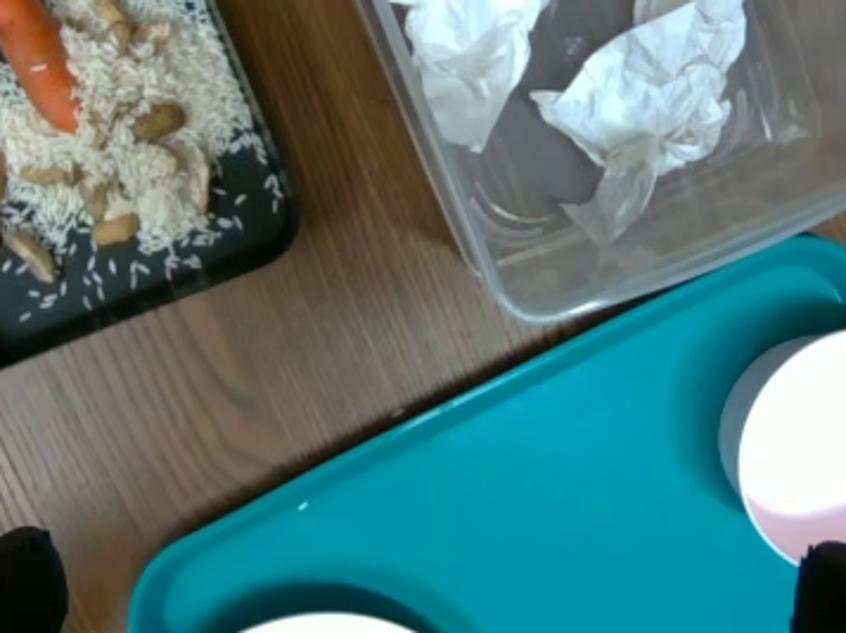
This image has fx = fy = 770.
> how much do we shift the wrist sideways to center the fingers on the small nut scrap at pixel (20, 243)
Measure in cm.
Left 18.9 cm.
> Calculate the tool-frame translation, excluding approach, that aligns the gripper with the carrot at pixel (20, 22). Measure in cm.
Left 17.3 cm, up 3.6 cm.
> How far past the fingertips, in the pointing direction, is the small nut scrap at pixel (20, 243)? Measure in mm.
255 mm.
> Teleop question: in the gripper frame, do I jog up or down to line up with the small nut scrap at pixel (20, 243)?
Down.
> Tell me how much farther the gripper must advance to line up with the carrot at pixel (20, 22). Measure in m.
0.268 m.
